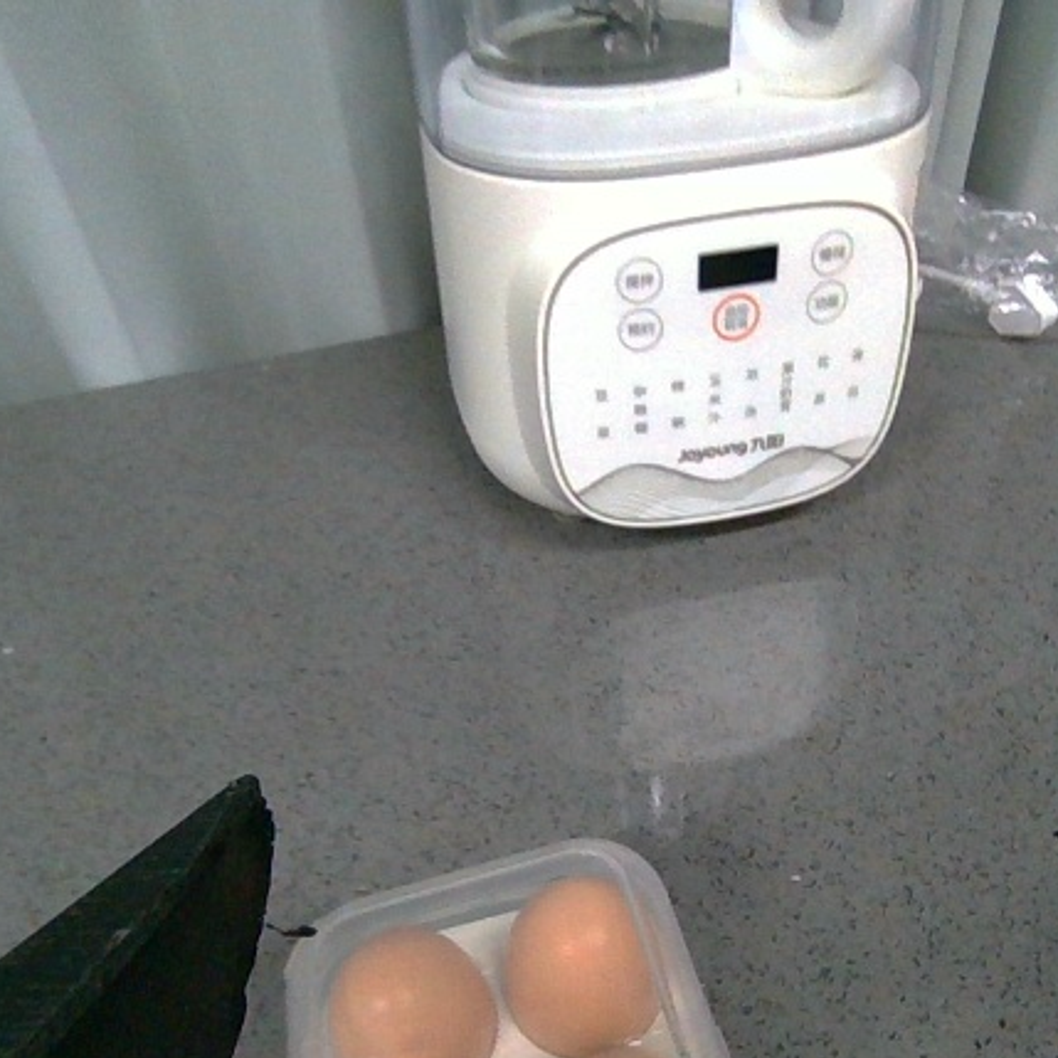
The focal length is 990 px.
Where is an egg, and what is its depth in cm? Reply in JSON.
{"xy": [413, 1009], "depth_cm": 23.1}
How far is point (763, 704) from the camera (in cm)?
38.0
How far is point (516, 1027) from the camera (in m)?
0.244
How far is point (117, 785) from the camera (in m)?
0.368
